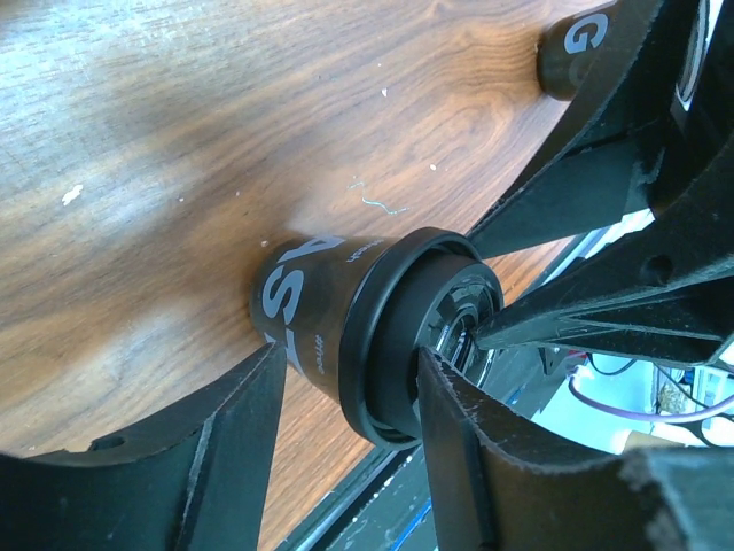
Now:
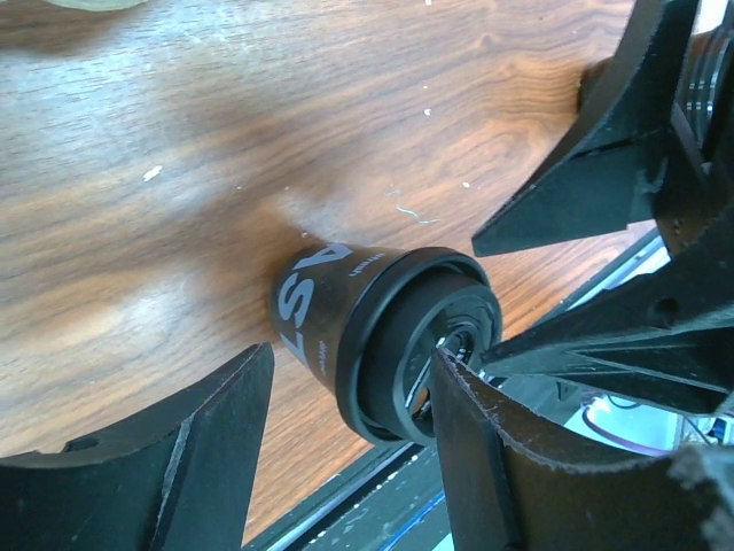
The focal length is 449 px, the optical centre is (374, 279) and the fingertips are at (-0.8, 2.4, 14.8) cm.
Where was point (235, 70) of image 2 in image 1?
[158, 62]
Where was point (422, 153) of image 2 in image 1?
[384, 138]
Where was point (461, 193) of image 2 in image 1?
[429, 177]
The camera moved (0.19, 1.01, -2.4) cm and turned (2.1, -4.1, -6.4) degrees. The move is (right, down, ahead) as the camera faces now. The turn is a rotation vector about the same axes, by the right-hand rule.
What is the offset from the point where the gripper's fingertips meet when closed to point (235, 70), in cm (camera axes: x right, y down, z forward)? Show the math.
In image 1: (158, 62)
Lens distortion: small, but the shift is too small to rely on once the turn is undone
Depth by eye ≈ 21.1 cm
Right of the camera = (x - centre x) * depth / focal length = (235 - 374) * 21.1 / 449 = -6.5 cm
Down from the camera = (y - centre y) * depth / focal length = (70 - 279) * 21.1 / 449 = -9.8 cm
From the fingertips = (right, down, depth) - fingertips = (-6.5, -9.8, 21.1) - (-0.8, 2.4, 14.8) = (-5.7, -12.2, 6.3) cm
If I closed now, would that point be between the fingertips? no
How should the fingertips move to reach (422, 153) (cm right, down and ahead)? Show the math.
In image 1: (384, 138)
Lens distortion: small
Without the rotation = (384, 138) rotated by (-2.1, 4.1, 6.4) degrees = (431, 159)
Disparity in x = 431 - 422 = 9 px, too small to triangulate
Depth by eye ≈ 29.6 cm
Right of the camera = (x - centre x) * depth / focal length = (422 - 374) * 29.6 / 449 = 3.2 cm
Down from the camera = (y - centre y) * depth / focal length = (153 - 279) * 29.6 / 449 = -8.3 cm
From the fingertips = (right, down, depth) - fingertips = (3.2, -8.3, 29.6) - (-0.8, 2.4, 14.8) = (4.0, -10.7, 14.8) cm
If I closed now, would that point be between the fingertips? no
